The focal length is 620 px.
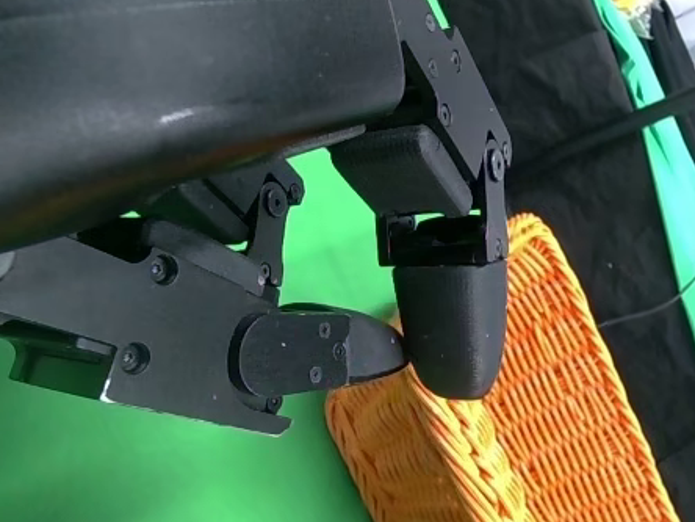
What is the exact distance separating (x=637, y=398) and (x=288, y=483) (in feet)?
2.317

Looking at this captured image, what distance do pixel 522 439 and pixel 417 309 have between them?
265 millimetres

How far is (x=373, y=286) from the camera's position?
13.38 inches

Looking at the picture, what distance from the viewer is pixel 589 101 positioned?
30.08 inches

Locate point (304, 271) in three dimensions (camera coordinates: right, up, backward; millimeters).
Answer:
(-20, -6, -305)

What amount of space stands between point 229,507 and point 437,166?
6.62 inches

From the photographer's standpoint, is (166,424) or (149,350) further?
(166,424)

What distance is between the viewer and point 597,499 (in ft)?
1.172

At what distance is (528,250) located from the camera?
0.350m

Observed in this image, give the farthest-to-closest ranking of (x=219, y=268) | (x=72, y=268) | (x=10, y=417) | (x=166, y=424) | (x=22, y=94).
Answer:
(x=166, y=424) → (x=10, y=417) → (x=219, y=268) → (x=72, y=268) → (x=22, y=94)

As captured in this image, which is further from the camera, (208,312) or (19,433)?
(19,433)

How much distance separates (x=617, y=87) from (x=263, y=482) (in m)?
0.693

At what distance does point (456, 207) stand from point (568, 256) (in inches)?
29.70

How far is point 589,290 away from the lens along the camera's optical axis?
2.676 ft

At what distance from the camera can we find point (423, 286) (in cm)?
13.4

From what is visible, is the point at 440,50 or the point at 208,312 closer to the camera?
the point at 208,312

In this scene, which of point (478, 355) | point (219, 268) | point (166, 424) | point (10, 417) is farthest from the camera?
point (166, 424)

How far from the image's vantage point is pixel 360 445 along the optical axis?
0.263 m

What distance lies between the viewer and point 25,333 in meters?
0.079

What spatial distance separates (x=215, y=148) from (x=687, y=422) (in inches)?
34.88

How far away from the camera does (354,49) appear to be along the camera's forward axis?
0.248ft

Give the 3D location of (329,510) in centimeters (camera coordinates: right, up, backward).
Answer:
(-0.8, -10.7, -26.3)

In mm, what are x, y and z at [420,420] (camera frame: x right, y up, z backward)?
(26, -56, -213)
